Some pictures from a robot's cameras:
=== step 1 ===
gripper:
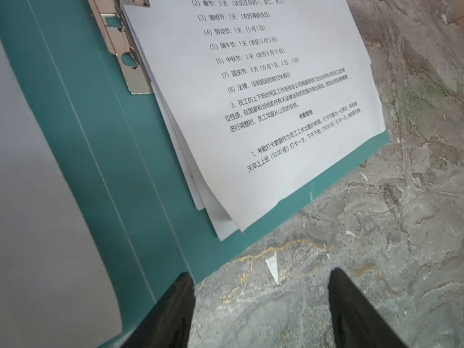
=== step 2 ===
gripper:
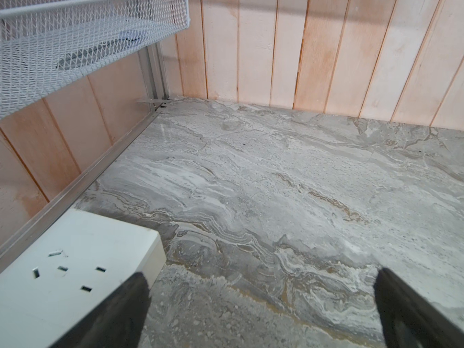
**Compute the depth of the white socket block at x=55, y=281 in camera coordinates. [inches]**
about 6.1 inches

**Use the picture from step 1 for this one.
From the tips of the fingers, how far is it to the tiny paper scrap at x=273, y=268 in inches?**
about 2.8 inches

